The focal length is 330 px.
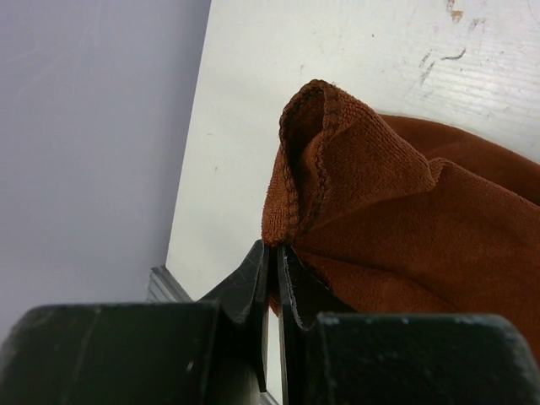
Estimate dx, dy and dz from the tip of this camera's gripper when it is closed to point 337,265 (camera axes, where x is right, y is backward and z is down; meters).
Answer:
(0.035, -0.039, 0.015)

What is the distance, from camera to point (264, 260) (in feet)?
0.377

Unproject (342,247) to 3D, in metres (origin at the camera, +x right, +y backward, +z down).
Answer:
(0.037, -0.188, 0.022)

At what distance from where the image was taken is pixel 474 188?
0.191 metres

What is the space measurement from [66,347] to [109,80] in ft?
1.519

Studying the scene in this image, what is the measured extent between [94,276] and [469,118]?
55.9 cm

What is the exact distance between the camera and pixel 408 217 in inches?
7.71

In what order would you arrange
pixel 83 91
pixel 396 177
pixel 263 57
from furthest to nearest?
1. pixel 83 91
2. pixel 263 57
3. pixel 396 177

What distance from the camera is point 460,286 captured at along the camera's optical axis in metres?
0.205

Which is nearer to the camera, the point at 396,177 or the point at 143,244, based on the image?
the point at 396,177

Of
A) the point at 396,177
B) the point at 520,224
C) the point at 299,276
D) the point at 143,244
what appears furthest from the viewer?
the point at 143,244

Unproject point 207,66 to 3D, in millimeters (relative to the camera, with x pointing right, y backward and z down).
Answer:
(-93, -439, -188)

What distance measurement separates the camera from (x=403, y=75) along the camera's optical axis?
0.870 feet

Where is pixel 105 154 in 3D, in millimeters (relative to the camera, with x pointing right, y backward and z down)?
(-238, -456, -73)

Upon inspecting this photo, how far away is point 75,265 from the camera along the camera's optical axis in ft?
1.655

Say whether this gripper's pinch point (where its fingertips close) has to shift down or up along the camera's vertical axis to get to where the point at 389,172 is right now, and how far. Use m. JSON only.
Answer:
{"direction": "up", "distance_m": 0.034}

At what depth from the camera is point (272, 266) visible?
121 mm

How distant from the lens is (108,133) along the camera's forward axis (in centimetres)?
44.6

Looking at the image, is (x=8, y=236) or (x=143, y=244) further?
(x=143, y=244)

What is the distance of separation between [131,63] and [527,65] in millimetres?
419

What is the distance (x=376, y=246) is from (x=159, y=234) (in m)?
0.475

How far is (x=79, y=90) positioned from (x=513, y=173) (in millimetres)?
451

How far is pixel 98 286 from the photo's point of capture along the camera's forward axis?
0.552 metres

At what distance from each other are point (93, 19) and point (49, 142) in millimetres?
153

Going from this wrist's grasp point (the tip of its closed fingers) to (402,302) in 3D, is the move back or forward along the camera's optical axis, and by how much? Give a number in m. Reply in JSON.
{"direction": "forward", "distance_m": 0.054}

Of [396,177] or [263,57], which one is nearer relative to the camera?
[396,177]

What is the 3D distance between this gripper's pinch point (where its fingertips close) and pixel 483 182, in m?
0.132
